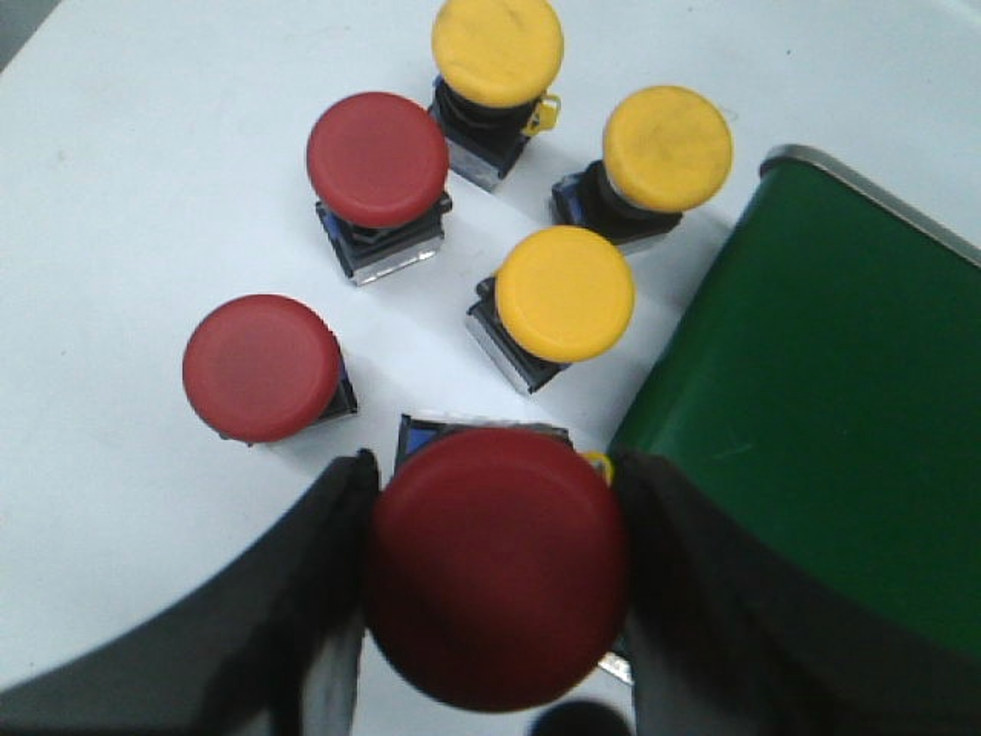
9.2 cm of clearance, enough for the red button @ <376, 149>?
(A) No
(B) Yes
B
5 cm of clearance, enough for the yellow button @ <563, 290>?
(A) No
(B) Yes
B
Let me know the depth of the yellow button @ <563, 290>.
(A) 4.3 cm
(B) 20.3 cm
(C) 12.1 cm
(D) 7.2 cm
B
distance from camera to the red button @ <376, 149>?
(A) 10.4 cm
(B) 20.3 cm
B
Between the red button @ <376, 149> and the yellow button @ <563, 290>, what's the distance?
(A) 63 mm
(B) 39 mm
A
